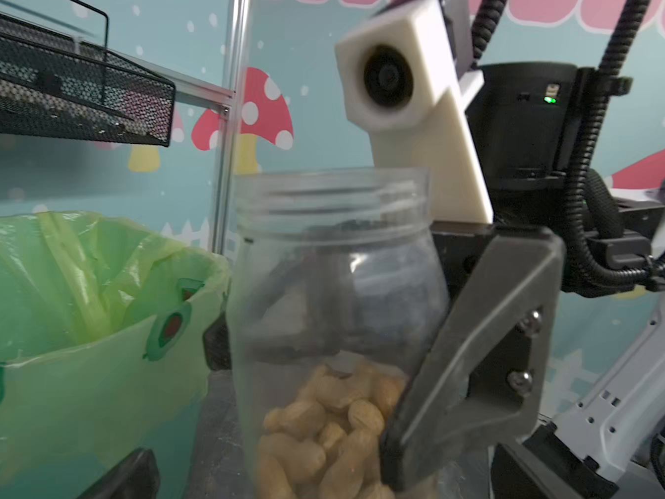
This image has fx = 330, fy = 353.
The arm's lateral step to align the jaws with the green bag at <20, 330> is 10.4 in to the left.
In the pointing direction, the distance still to close between the jaws and the green bag at <20, 330> is 7.1 in.
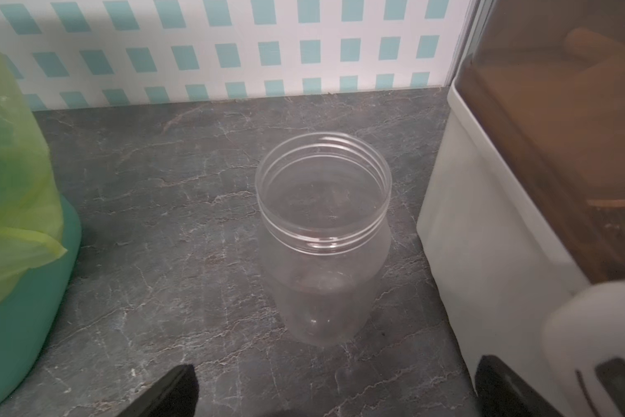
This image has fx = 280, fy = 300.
The arm's lateral step to align the jaws with the green plastic bag at <2, 223> is 7.5 in to the left.
In the pointing direction, the distance still to close between the jaws and the green plastic bag at <2, 223> is 3.1 in.
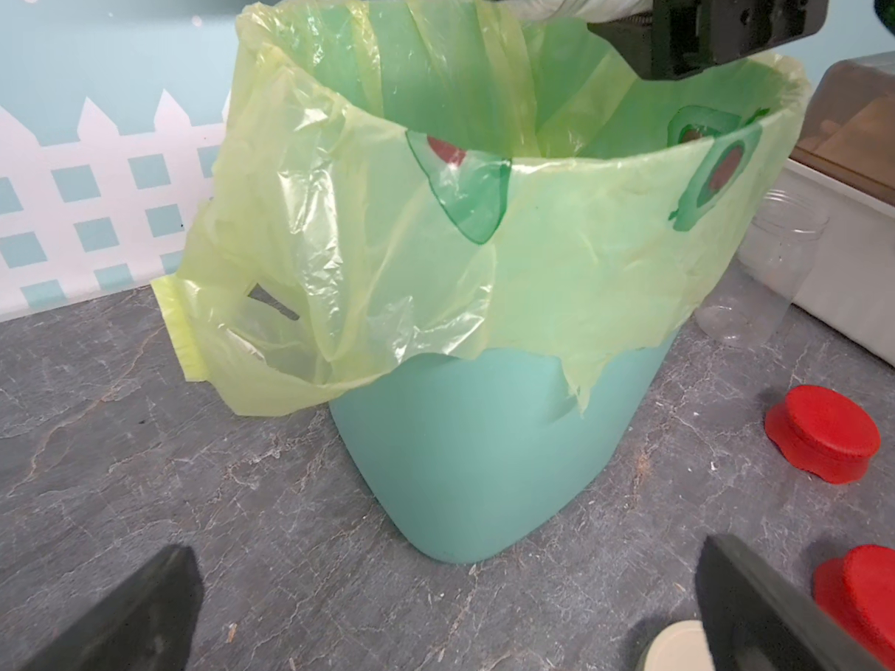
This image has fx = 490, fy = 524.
The arm's lateral step to align the jaws with the green bag at <468, 193> is 0.3 in to the right.
In the pointing direction, the distance still to close between the jaws and the green bag at <468, 193> is 2.6 in.
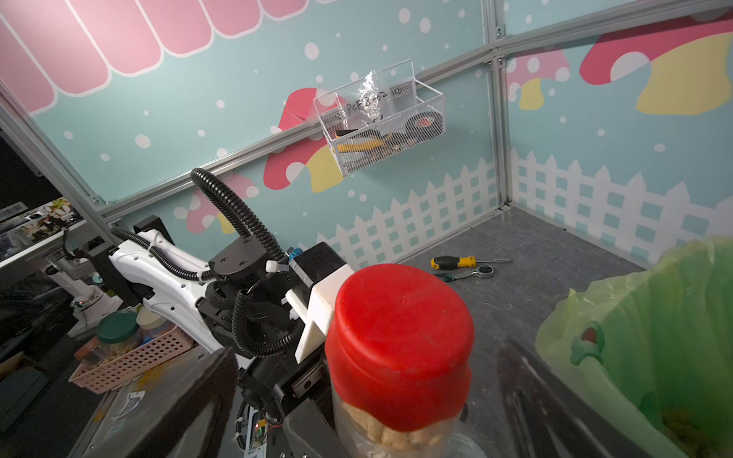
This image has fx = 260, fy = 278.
The arm's lateral step to align the jaws with the red lid at <401, 333> is 0.6 in to the right.
In the pointing direction, the distance still to close between the jaws and the red lid at <401, 333> is 0.4 in.
